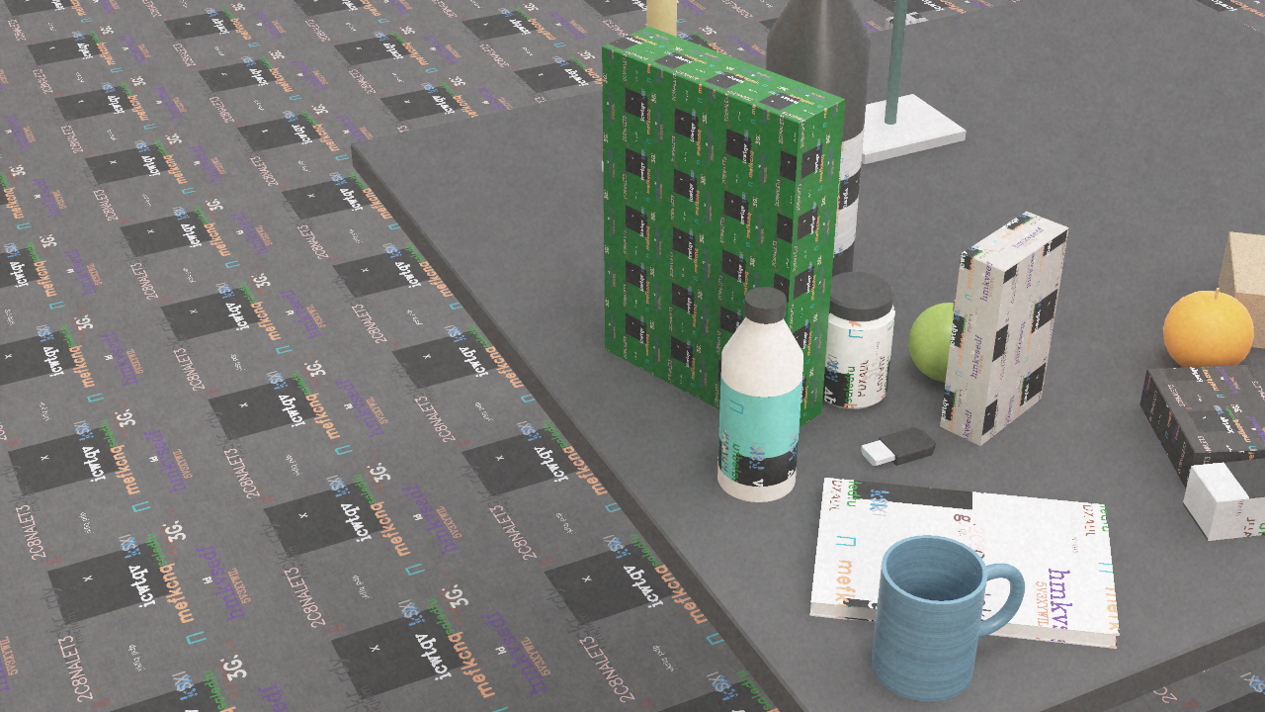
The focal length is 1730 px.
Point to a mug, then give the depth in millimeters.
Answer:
(932, 631), 1107 millimeters

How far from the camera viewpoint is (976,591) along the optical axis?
1.104 metres

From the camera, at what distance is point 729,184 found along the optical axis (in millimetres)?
1297

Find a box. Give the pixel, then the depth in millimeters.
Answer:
[1002, 326], 1318 millimeters

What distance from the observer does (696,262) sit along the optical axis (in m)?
1.360

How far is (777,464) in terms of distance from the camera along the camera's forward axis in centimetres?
129.9

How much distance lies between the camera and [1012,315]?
4.343ft

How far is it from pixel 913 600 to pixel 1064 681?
14.0cm

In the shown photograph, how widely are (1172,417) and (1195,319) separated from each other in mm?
116

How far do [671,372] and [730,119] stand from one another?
25.6cm

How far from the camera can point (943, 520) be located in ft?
4.191

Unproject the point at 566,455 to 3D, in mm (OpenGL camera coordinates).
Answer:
(-97, -147, -2562)

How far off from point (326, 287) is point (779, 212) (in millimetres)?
1798

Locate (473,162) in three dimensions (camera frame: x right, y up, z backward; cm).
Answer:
(-16.3, 19.9, -177.9)

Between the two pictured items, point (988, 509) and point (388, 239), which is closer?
point (988, 509)

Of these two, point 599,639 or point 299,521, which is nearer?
point 599,639

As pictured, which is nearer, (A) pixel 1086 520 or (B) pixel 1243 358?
(A) pixel 1086 520

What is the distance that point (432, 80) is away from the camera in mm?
3649

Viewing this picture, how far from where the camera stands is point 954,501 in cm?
129.6
